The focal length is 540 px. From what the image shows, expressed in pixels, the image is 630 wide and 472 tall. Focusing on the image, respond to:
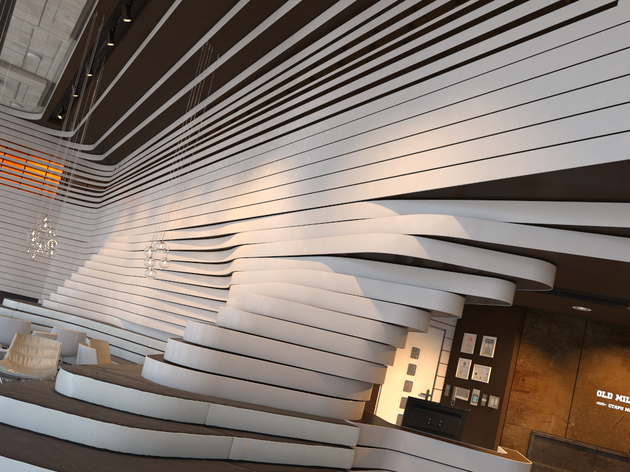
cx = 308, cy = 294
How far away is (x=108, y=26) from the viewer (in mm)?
9538

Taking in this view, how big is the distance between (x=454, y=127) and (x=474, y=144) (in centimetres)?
30

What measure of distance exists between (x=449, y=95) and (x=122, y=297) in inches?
343

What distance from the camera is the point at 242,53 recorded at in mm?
8014

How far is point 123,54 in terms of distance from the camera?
33.5 feet

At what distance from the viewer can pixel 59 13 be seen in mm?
9357

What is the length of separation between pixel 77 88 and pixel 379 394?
10.2 m

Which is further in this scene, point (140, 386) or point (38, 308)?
point (38, 308)

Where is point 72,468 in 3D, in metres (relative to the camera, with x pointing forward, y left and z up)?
(2.87, 1.25, -0.92)

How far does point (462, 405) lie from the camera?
713 cm

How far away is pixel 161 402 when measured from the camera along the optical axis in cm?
371

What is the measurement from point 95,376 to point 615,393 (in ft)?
19.1

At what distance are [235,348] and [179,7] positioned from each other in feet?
19.4

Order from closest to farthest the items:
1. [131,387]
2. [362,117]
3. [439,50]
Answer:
[131,387]
[439,50]
[362,117]

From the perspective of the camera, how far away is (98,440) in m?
3.30

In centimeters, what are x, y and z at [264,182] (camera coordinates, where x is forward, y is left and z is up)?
(693, 57, 143)

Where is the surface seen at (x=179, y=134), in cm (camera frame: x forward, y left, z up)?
(1124, 268, 331)

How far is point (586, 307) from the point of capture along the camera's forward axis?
586 cm

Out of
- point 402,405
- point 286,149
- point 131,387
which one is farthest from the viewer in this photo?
point 402,405

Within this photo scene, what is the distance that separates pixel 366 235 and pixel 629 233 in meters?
1.96

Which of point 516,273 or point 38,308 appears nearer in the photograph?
point 516,273

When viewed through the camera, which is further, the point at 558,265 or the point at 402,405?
the point at 402,405

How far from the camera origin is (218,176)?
836cm
